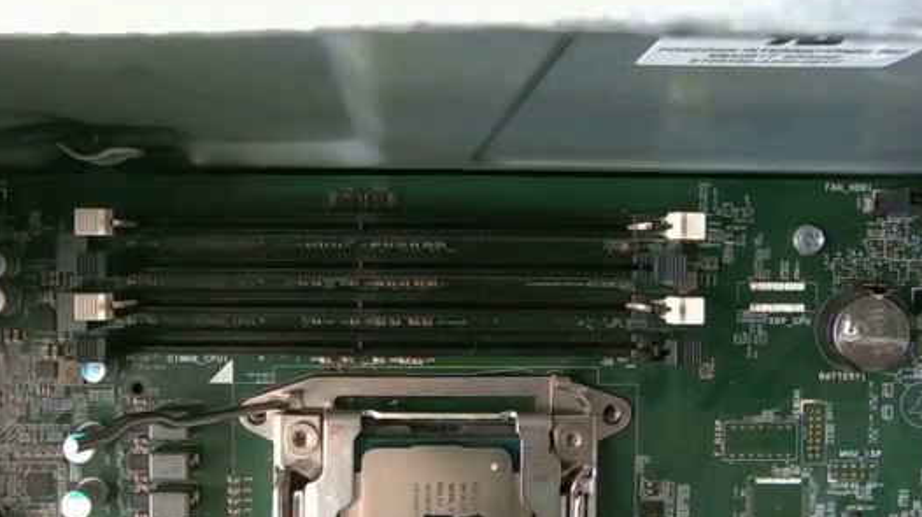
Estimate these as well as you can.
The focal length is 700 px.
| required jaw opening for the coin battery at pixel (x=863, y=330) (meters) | 0.023 |
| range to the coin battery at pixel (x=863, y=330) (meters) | 0.179 |
